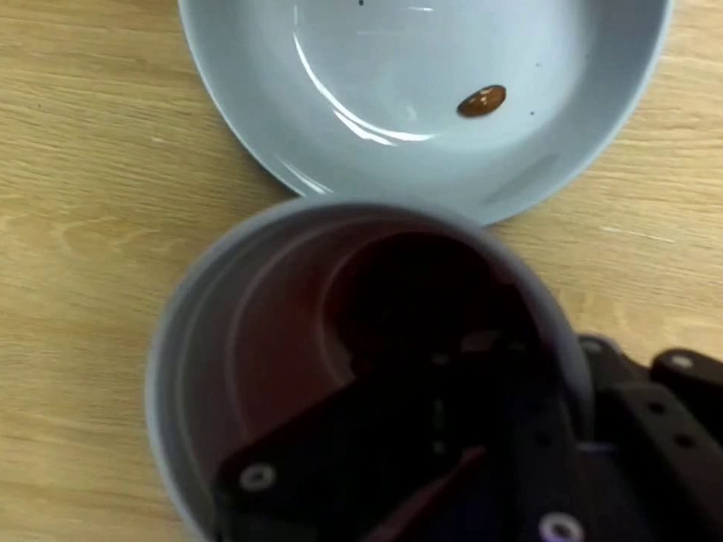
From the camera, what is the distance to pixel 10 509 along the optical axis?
0.365 m

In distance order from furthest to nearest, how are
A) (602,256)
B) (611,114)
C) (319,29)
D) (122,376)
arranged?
(122,376) → (602,256) → (319,29) → (611,114)

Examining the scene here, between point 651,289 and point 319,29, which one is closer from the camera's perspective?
point 319,29

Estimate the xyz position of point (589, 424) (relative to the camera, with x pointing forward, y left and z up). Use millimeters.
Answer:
(109, -47, -31)

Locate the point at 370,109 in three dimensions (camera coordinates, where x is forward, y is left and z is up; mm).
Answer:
(265, -4, 77)

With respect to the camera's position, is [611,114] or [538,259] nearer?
[611,114]

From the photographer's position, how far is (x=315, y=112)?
0.263 metres

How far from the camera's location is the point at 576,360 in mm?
118

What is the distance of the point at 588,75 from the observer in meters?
0.241

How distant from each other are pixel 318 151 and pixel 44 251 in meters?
0.158

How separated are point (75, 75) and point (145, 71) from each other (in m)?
0.033

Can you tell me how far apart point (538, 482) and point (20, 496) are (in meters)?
0.386

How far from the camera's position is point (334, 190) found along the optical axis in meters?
0.250

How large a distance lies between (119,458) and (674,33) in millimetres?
385

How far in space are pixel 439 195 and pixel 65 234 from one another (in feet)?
0.638

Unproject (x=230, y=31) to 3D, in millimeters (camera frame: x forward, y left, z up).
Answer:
(227, 52, 96)

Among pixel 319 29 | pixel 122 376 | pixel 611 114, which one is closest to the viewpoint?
pixel 611 114

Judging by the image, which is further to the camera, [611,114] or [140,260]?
[140,260]

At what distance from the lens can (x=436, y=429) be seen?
4.77 inches

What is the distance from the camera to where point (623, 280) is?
0.296m

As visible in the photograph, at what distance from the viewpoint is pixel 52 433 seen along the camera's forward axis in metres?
0.345

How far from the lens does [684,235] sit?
0.939ft

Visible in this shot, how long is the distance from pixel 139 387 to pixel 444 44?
0.828 ft
